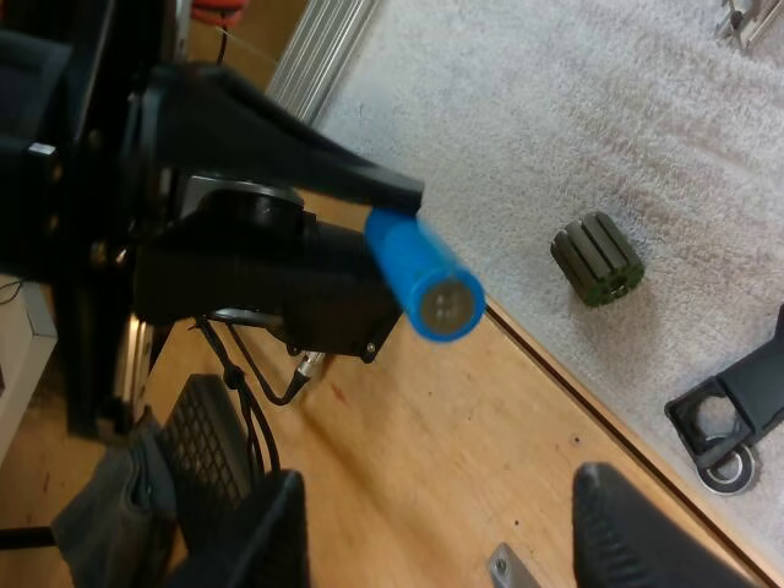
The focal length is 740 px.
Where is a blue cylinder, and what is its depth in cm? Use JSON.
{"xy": [439, 294], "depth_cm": 16.8}
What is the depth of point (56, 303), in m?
0.205
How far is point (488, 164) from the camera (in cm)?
53.6
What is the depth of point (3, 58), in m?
0.184
